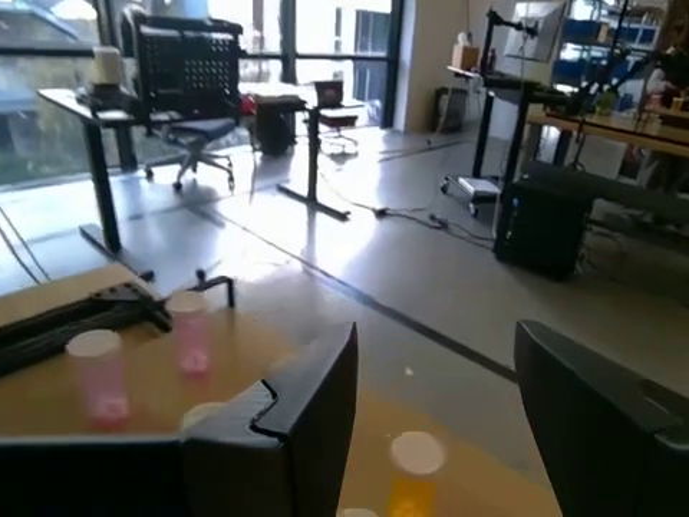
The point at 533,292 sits 243 centimetres from the camera.
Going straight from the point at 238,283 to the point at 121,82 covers 117 centimetres.
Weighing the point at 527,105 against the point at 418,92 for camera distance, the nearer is the point at 527,105.
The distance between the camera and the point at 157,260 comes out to 254 centimetres.
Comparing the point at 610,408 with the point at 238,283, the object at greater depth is the point at 238,283.
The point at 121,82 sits 246 centimetres from the camera.
